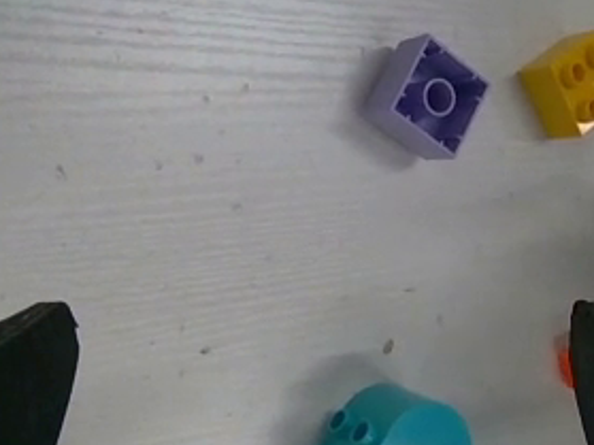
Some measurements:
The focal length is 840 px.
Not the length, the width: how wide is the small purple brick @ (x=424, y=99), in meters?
0.036m

